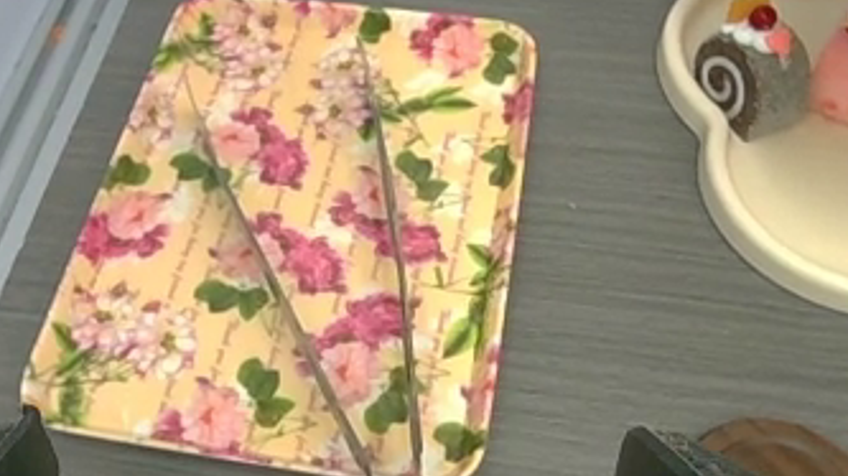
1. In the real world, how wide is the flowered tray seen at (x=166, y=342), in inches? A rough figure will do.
I'd say 9 in.
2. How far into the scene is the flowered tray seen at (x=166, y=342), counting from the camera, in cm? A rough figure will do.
48 cm or so.
